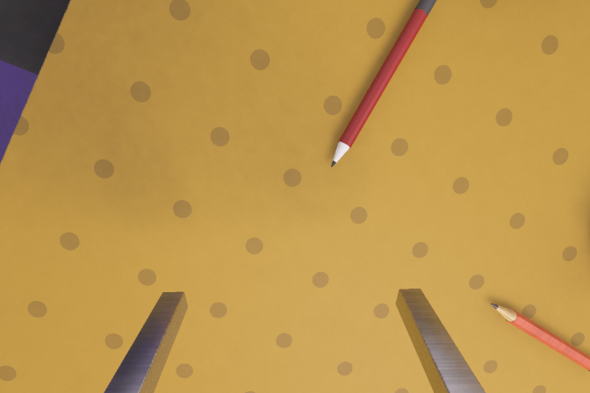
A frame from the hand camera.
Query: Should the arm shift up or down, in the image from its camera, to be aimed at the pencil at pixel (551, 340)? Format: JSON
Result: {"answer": "down"}
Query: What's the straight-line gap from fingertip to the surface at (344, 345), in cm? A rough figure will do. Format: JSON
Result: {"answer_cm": 9}
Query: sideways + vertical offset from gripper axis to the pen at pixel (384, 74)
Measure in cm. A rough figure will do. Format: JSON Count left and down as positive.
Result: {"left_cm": -5, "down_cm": -9}
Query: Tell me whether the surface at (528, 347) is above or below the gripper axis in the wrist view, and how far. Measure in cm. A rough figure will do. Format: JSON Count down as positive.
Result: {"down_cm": 9}
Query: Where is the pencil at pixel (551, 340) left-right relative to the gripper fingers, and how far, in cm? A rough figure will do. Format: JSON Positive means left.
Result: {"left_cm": -18}
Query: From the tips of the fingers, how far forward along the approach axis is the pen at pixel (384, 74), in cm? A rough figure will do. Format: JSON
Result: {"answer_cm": 8}
